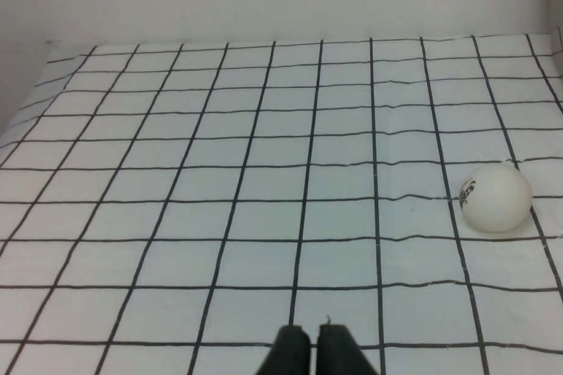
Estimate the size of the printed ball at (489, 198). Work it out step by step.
Physical size ≈ 4.0 cm
Edge pixels: (459, 203), (531, 192)
Size in the image = √((531 - 459)² + (203 - 192)²) = 73 px
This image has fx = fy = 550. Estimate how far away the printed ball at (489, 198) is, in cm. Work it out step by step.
Depth = focal length · physical size / size in the image = 550 · 4.0 / 73 = 30.1 cm
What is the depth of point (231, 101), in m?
0.462
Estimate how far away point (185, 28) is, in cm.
53.7
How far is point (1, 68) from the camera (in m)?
0.578
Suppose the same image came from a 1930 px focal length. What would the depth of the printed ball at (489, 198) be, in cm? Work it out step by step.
Depth = focal length · physical size / size in the image = 1930 · 4.0 / 73 = 105.8 cm
